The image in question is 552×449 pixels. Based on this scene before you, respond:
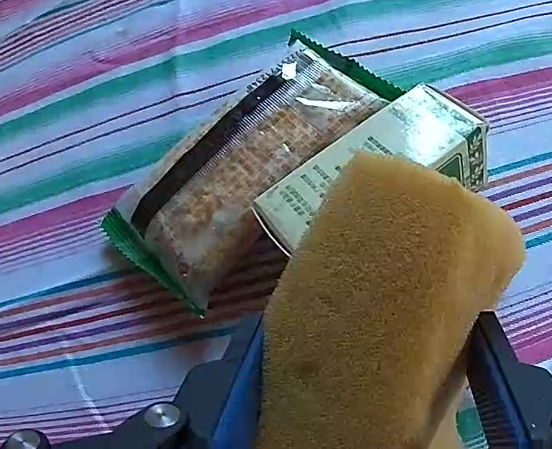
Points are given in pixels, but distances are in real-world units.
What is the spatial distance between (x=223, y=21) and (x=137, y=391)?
169mm

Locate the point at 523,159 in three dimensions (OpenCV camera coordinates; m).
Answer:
(0.091, -0.024, 0.162)

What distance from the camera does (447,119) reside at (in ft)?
0.463

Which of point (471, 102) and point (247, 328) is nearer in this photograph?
point (247, 328)

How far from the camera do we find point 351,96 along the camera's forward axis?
0.158m

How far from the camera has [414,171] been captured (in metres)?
0.099

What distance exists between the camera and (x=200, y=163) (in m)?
0.163

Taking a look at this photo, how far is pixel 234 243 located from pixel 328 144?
0.043 m

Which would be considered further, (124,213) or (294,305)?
(124,213)

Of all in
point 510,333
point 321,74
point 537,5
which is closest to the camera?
point 510,333

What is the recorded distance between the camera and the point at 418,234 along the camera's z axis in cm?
9.3

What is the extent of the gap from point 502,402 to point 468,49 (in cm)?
16.0

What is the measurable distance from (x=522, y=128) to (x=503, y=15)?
0.065 metres

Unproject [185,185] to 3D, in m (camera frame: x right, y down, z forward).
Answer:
(-0.031, -0.013, 0.162)

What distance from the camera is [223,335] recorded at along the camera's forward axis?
0.162 m

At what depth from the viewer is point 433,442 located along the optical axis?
8.9 cm

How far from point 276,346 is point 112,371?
0.092 m

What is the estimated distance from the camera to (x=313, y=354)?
0.317 ft

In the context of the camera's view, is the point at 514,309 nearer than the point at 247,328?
No

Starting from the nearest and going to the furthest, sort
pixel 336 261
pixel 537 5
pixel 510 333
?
1. pixel 336 261
2. pixel 510 333
3. pixel 537 5

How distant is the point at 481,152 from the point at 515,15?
0.319ft

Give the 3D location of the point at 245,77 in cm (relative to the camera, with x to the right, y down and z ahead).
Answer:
(-1.5, -6.3, 20.5)

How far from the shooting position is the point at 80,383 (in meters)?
0.166
